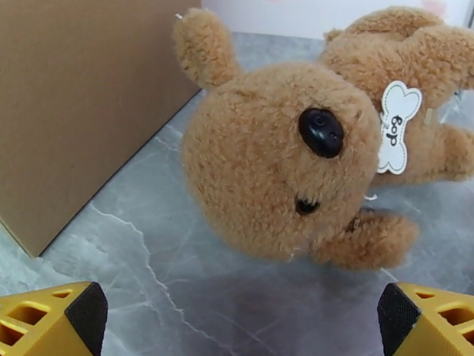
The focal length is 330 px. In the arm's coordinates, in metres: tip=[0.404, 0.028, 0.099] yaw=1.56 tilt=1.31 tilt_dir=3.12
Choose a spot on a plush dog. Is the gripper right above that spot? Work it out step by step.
Plush dog: pixel (293, 155)
Where the gripper would land: (236, 354)
Error right in the picture ≈ 0.018 m
Error up in the picture ≈ 0.062 m
Picture right, in the arm's axes = (cos(yaw), sin(yaw)) = (cos(1.56), sin(1.56)) = (0.011, 1.000)
Picture up, in the arm's axes = (-sin(yaw), cos(yaw)) = (-1.000, 0.011)
Move = error right · picture right + error up · picture up = 0.018 · (0.011, 1.000) + 0.062 · (-1.000, 0.011) = (-0.062, 0.019) m
New position = tip + move = (0.404, 0.028) + (-0.062, 0.019) = (0.342, 0.047) m
Distance to move = √((-0.062)² + 0.019²) = 0.065 m
Lined up (within 0.02 m)? 0.065 ≥ 0.02, so no
